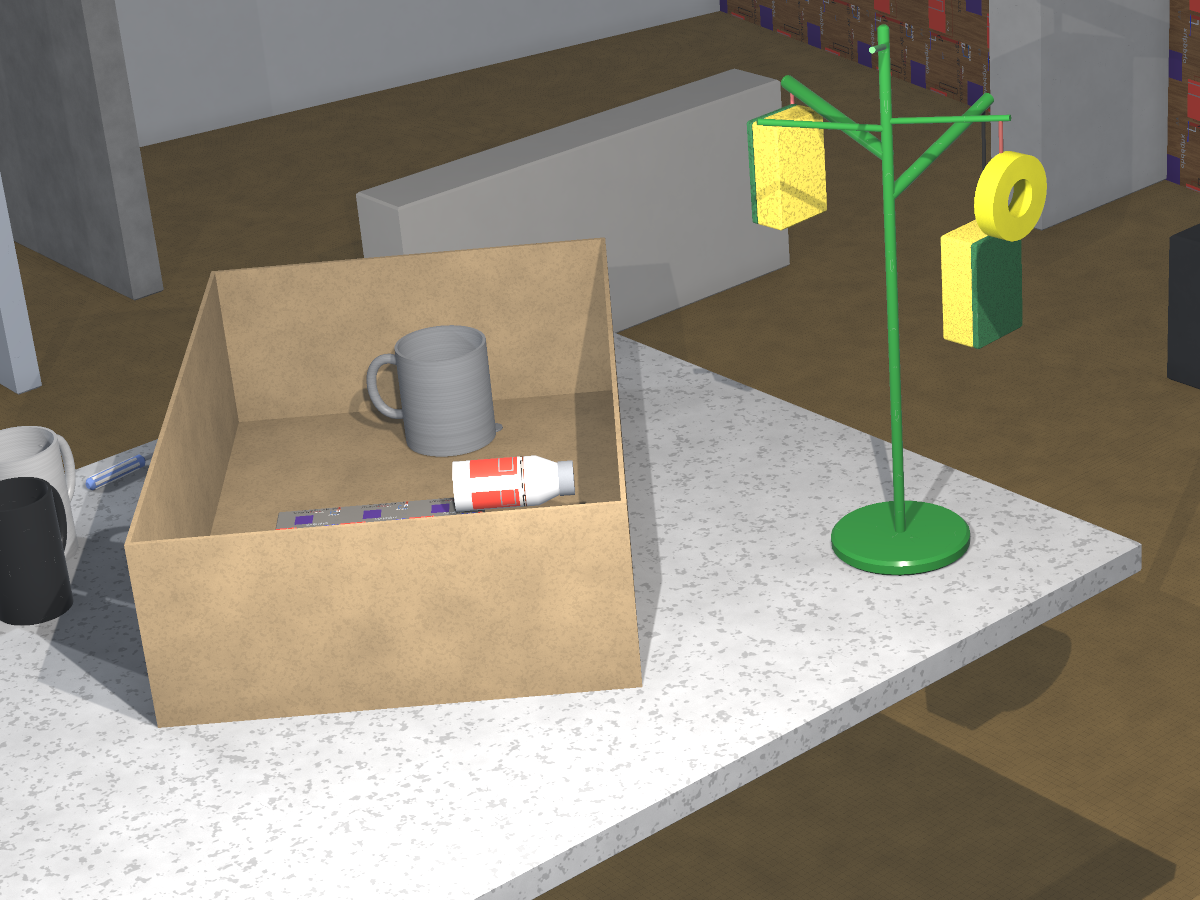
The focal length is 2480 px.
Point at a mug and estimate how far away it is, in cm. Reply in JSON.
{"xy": [440, 390], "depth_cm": 242.5}
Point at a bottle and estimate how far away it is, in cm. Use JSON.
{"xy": [510, 482], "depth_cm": 212.1}
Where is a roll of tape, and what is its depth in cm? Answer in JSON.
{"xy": [998, 191], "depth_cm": 199.5}
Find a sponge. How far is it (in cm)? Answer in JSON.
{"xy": [980, 286], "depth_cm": 214.1}
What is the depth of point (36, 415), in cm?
425.3
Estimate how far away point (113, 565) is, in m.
2.31
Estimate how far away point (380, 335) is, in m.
2.54
